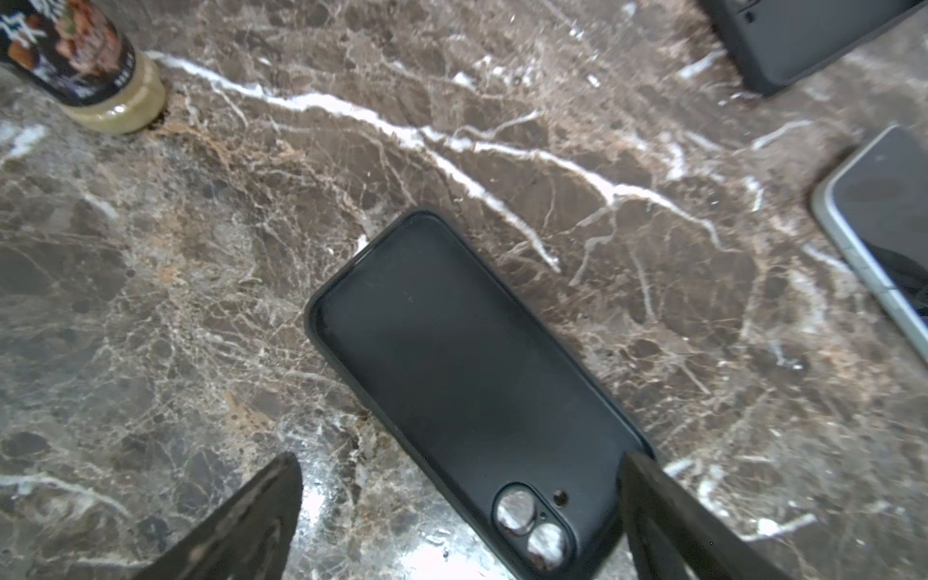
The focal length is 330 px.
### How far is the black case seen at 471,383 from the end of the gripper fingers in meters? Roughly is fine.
0.05

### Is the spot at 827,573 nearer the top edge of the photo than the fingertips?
no

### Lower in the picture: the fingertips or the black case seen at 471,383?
the fingertips

